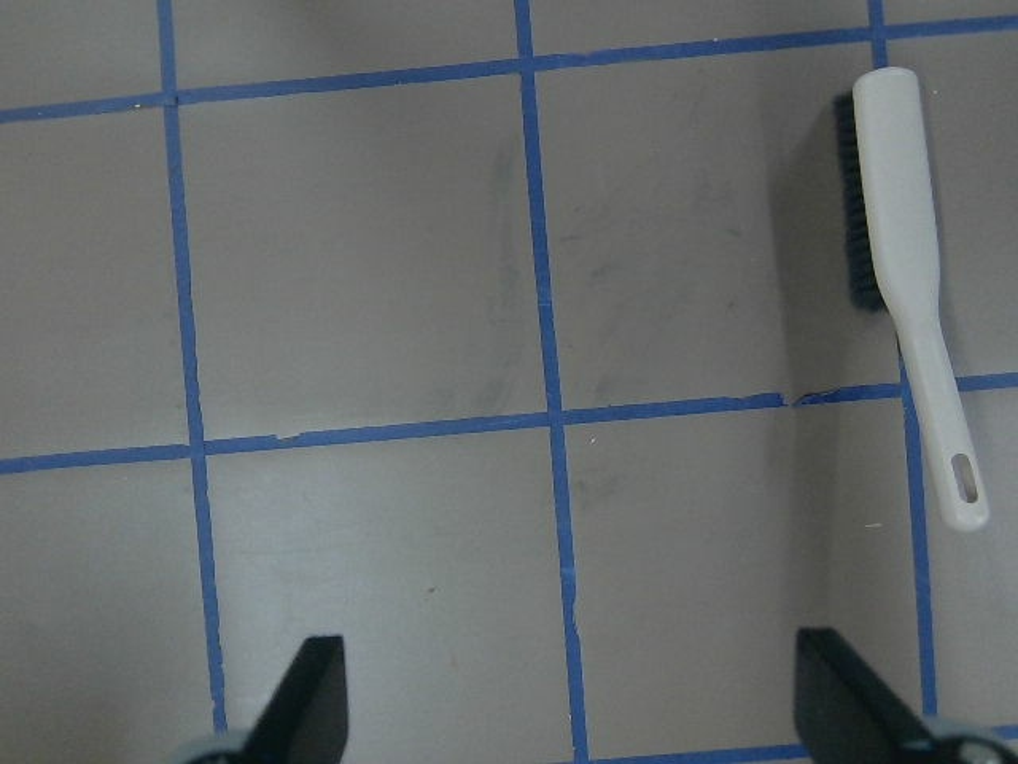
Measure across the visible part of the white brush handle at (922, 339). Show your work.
Real span ≈ 27.6 cm
Opposite edges: (878, 71), (954, 528)
Span in pixels = √((954 - 878)² + (528 - 71)²) = 463 px
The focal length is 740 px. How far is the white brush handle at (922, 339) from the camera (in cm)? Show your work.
Depth = focal length × real span / span in pixels = 740 × 27.6 / 463 = 44.1 cm
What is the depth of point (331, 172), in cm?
50.2
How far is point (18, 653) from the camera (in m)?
0.507
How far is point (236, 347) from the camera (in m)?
0.504
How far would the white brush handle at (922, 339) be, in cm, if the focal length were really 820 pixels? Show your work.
Depth = focal length × real span / span in pixels = 820 × 27.6 / 463 = 48.9 cm
